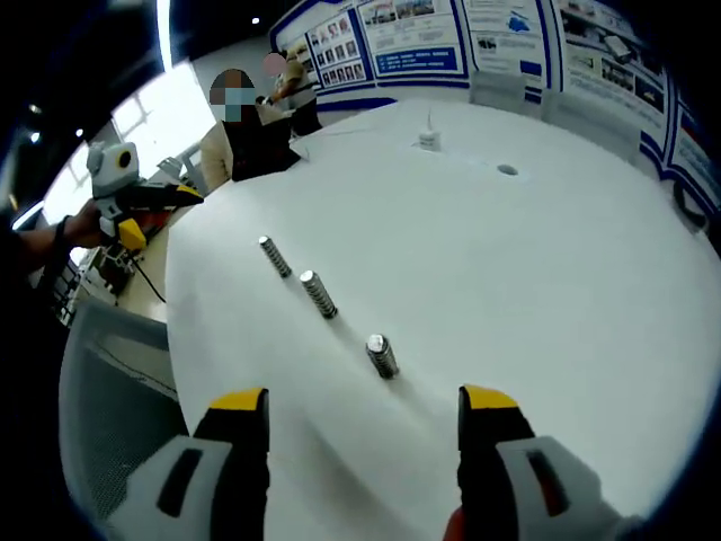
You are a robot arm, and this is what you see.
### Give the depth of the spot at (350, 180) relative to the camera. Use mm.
About 397 mm.

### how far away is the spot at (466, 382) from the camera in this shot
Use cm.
The depth is 15.9 cm.

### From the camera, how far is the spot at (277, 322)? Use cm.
23.6 cm or so.

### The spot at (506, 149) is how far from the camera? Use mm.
About 392 mm from the camera.

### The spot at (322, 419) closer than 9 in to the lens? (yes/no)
yes

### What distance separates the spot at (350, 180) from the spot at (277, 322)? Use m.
About 0.282 m, straight-line.

